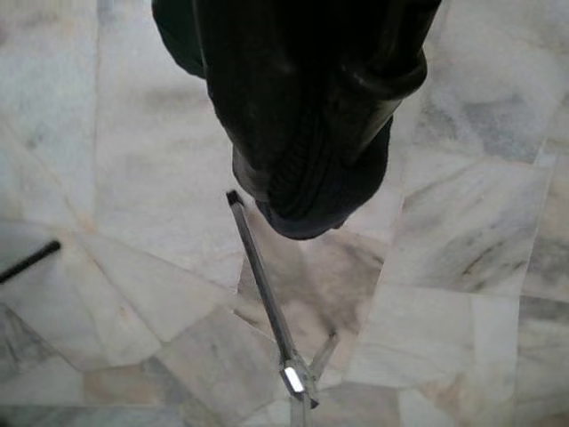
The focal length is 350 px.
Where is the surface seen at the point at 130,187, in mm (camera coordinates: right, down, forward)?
(-314, -65, 711)

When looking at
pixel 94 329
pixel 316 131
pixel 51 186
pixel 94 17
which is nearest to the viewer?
pixel 316 131

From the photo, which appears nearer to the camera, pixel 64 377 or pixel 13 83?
pixel 13 83

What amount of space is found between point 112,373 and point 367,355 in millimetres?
641

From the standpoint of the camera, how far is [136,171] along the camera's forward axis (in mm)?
699

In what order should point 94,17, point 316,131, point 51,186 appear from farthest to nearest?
1. point 51,186
2. point 94,17
3. point 316,131

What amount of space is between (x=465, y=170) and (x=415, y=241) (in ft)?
0.581

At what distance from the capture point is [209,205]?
0.728 metres

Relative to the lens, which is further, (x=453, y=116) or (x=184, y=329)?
(x=184, y=329)

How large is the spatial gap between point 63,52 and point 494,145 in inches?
32.52

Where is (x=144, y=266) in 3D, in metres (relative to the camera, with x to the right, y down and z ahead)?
(-0.311, 0.103, 0.776)

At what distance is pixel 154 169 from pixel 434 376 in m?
0.844

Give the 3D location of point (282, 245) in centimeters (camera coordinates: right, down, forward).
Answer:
(-0.8, 5.6, 76.4)

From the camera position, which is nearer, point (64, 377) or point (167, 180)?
point (167, 180)

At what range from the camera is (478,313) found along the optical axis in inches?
33.26

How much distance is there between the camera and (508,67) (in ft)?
2.130

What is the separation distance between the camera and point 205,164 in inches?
27.46

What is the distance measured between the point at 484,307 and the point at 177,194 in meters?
0.748

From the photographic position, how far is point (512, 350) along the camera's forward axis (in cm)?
88.7

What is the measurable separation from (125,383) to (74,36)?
791 mm

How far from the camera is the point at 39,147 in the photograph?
67.9 cm

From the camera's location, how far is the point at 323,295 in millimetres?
812

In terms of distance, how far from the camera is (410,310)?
834 mm
